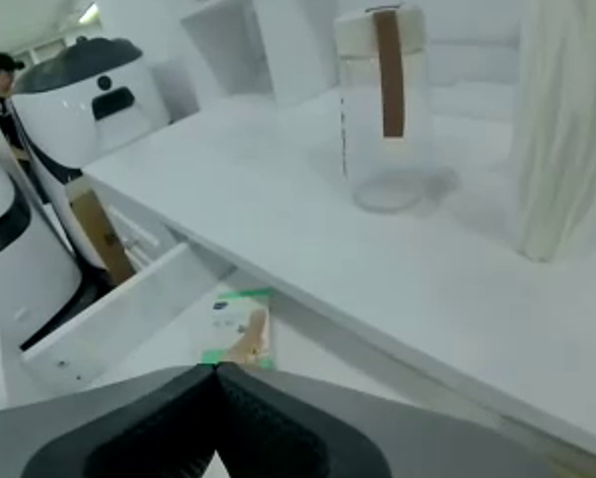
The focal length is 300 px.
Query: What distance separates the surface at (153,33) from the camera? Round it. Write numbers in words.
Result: One hundred two centimetres
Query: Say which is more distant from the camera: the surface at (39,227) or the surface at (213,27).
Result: The surface at (39,227)
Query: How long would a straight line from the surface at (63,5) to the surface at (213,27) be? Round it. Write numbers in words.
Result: Four hundred eight centimetres
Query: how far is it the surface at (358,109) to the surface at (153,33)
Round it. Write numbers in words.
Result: One hundred twenty-eight centimetres
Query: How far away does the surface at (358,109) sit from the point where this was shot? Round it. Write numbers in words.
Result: Twenty-two centimetres
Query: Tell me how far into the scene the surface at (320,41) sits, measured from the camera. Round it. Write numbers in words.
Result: Sixty centimetres
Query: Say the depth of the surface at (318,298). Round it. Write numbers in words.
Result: Twenty centimetres
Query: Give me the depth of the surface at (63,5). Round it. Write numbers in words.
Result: Two hundred forty-eight centimetres
